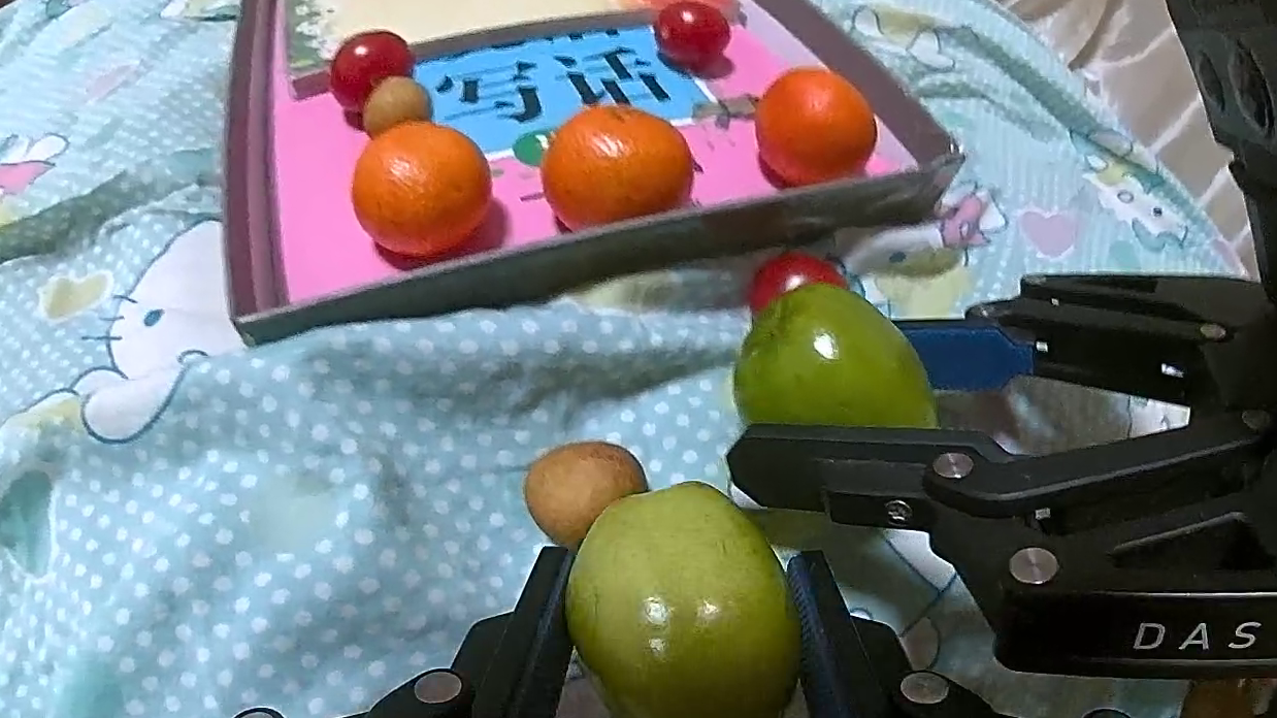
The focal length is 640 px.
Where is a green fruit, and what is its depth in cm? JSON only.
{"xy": [681, 621], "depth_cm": 9.2}
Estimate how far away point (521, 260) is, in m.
0.137
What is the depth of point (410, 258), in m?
0.161
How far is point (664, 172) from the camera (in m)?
0.161
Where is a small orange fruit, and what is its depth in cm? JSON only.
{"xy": [813, 123], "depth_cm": 18.4}
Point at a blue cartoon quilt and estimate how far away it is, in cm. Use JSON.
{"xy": [199, 462], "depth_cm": 11.1}
